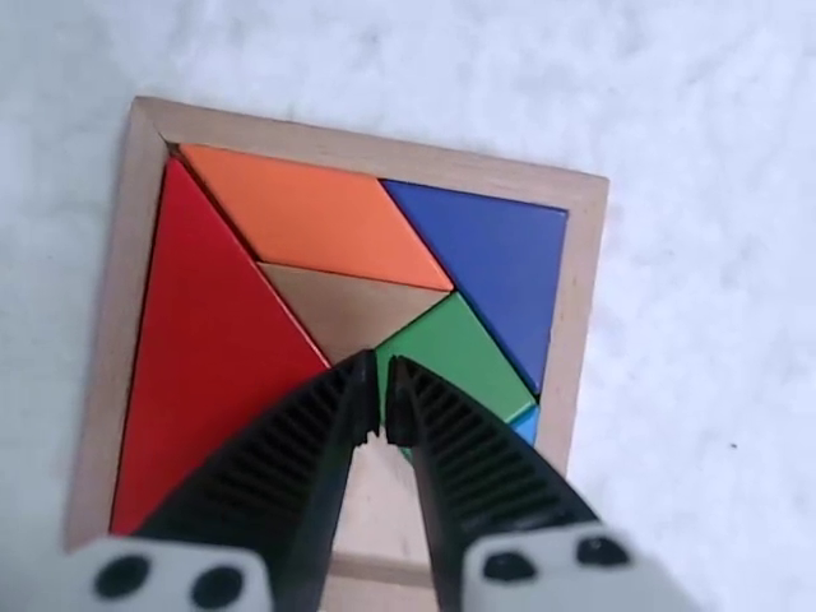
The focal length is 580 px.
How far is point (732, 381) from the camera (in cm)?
15.2
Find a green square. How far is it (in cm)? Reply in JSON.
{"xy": [453, 364], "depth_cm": 14.3}
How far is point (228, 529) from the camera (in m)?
0.082
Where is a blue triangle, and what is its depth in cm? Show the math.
Location: (497, 262)
Edge pixels: (457, 290), (565, 211)
Apparent size = √((565 − 457)² + (290 − 211)²) = 134 px
True size ≈ 3.3 cm
Depth = focal length × true size ÷ apparent size = 580 × 3.3 ÷ 134 = 14.3 cm
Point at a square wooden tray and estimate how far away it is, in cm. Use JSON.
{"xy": [371, 143], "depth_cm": 14.3}
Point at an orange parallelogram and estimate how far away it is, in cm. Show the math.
Location: (313, 217)
Edge pixels: (307, 268), (324, 169)
Apparent size = √((324 − 307)² + (268 − 169)²) = 100 px
True size ≈ 2.5 cm
Depth = focal length × true size ÷ apparent size = 580 × 2.5 ÷ 100 = 14.5 cm
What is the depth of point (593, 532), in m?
0.080
